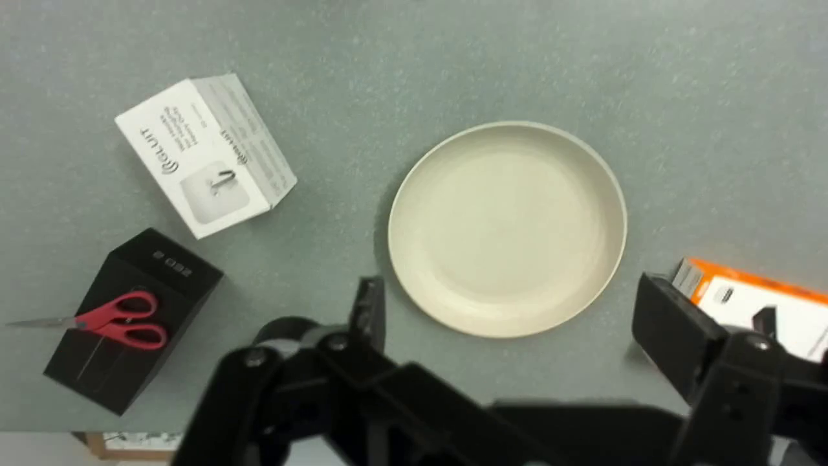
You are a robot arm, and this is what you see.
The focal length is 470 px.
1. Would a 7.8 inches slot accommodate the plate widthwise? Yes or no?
no
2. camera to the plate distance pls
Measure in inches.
21.1
